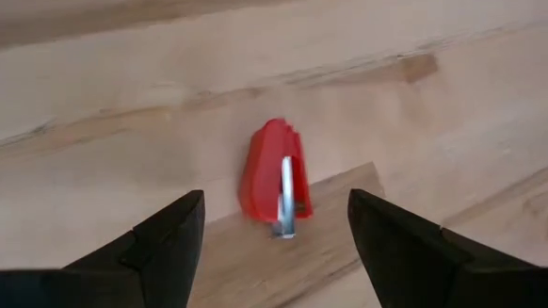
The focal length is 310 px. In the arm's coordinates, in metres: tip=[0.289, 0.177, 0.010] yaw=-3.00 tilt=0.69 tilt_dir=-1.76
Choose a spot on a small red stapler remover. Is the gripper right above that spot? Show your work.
Small red stapler remover: at (273, 179)
Where the gripper would land: (277, 204)
Gap right in the picture ≈ -0.001 m
Gap up in the picture ≈ 0.009 m
Picture right, in the arm's axes = (cos(yaw), sin(yaw)) = (cos(-3.00), sin(-3.00)) = (-0.990, -0.141)
Picture up, in the arm's axes = (-sin(yaw), cos(yaw)) = (0.141, -0.990)
Move = gap right × picture right + gap up × picture up = -0.001 × (-0.990, -0.141) + 0.009 × (0.141, -0.990) = (0.002, -0.009) m
New position = tip + move = (0.289, 0.177) + (0.002, -0.009) = (0.291, 0.168) m
Length of the move = √(0.002² + (-0.009)²) = 0.009 m
Lined up (within 0.02 m)? 0.009 < 0.02, so yes
